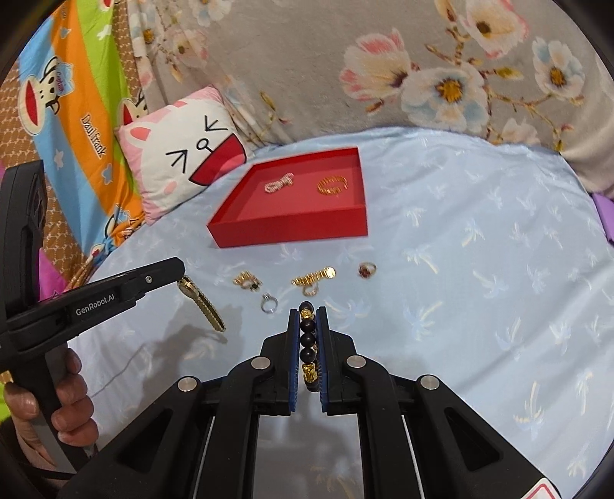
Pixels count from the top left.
**What's the camera depth reading for pixel (178, 246)? [centimetres] Round it. Number only.**
42

**If you measured straight from pixel (178, 246) to pixel (393, 449) with a ruler, what would you get? [centimetres] Round it. Number only.**
47

**Depth estimate for pixel (340, 88), please. [centimetres] Round it. Number only.**
47

